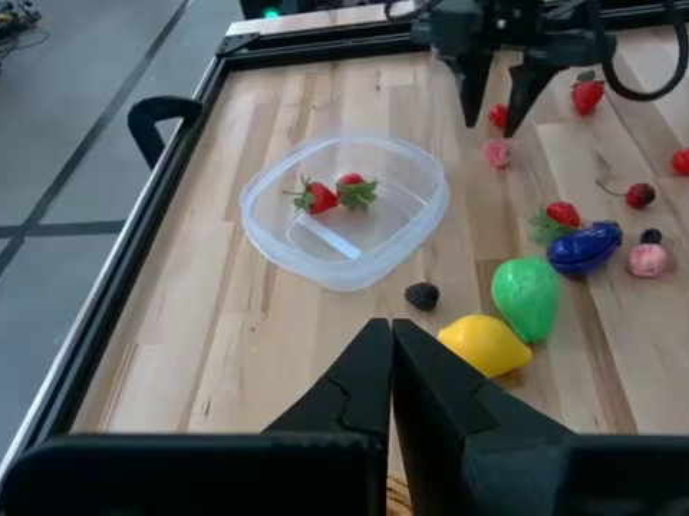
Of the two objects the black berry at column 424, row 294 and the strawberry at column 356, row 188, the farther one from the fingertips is the strawberry.
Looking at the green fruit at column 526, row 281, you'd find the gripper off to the left in this shot.
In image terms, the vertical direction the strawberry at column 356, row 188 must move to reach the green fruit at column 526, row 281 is down.
